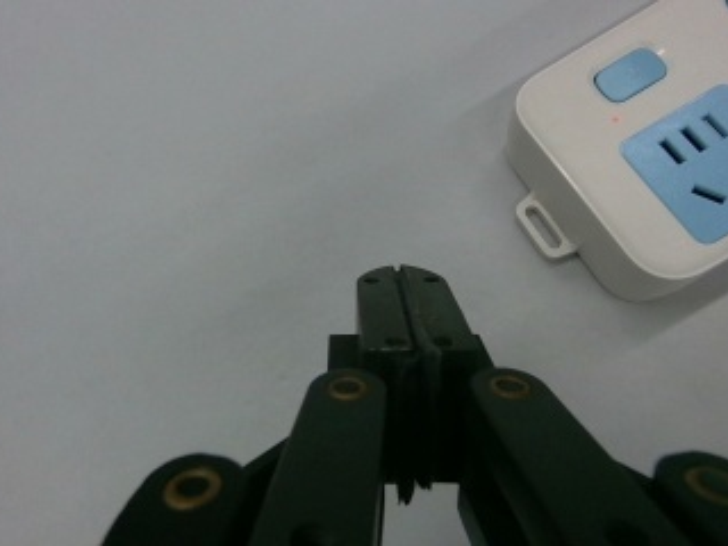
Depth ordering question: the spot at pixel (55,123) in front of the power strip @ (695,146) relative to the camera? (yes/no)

no

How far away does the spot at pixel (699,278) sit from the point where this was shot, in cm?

It's roughly 14.9 cm from the lens.

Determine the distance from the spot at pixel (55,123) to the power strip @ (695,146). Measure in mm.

~236 mm

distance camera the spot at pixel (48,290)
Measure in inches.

That's 7.4 in.

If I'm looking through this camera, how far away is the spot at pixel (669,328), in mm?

Roughly 146 mm from the viewpoint.

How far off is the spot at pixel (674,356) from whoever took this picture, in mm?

I'd say 144 mm.

